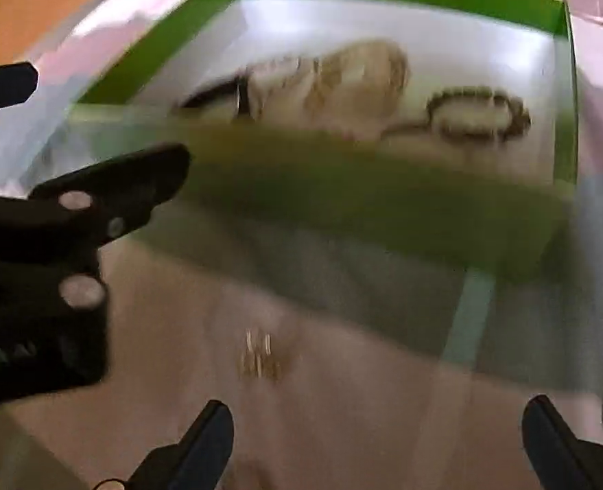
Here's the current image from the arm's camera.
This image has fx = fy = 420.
[request] depth of the spot at <566, 326>
[reply] 17.2 centimeters
[request] camera to the spot at <266, 294> distance pls
[reply] 21.2 centimeters
[request] closer to camera: the spot at <470, 12> or the spot at <40, 177>?
[reply] the spot at <470, 12>
